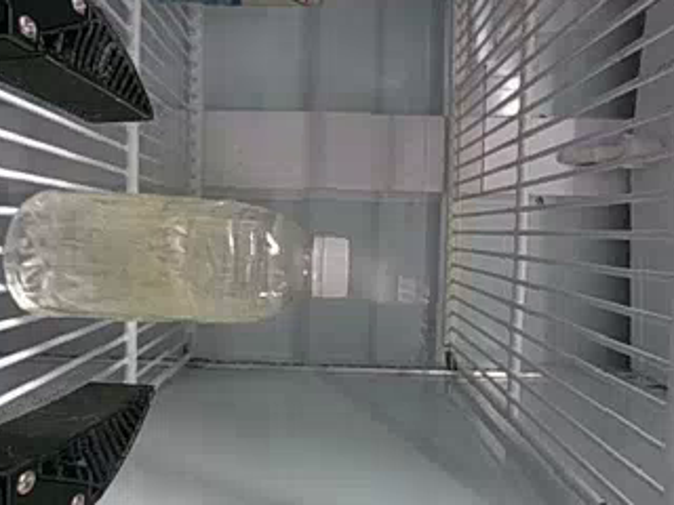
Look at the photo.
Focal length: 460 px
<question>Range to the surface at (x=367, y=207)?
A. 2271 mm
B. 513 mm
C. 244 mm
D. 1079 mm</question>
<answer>B. 513 mm</answer>
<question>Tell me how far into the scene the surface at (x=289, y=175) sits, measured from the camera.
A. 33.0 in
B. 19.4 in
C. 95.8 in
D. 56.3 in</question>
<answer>B. 19.4 in</answer>
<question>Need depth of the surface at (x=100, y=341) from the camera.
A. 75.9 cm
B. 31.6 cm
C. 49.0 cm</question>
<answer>C. 49.0 cm</answer>
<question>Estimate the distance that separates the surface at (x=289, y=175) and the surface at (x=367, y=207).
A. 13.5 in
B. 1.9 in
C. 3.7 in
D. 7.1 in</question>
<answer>C. 3.7 in</answer>
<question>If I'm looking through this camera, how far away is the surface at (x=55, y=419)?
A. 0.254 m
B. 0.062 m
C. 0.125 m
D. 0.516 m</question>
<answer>C. 0.125 m</answer>
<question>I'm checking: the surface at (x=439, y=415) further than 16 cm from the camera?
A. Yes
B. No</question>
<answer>A. Yes</answer>
